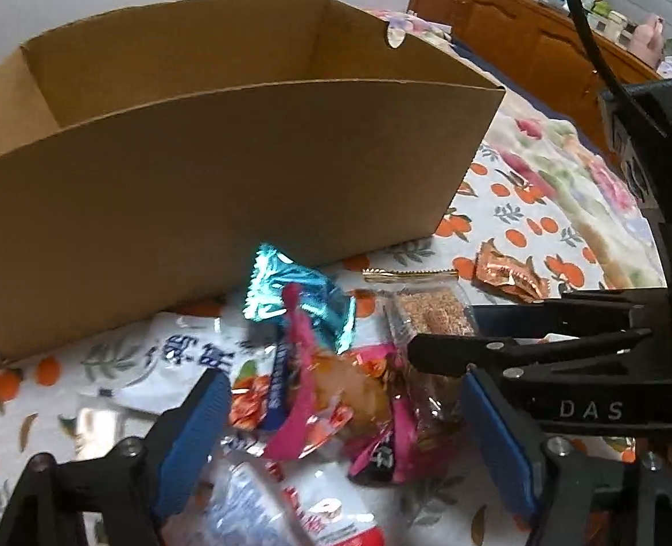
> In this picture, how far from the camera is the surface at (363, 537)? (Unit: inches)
approximately 4.9 in
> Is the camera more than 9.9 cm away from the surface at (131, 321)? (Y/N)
Y
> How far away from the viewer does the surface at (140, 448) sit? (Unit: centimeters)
approximately 6.9 cm
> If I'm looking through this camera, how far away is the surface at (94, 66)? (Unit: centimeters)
approximately 22.1 cm
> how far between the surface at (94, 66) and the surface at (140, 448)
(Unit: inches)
approximately 12.7 in
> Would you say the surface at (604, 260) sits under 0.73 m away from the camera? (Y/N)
Y
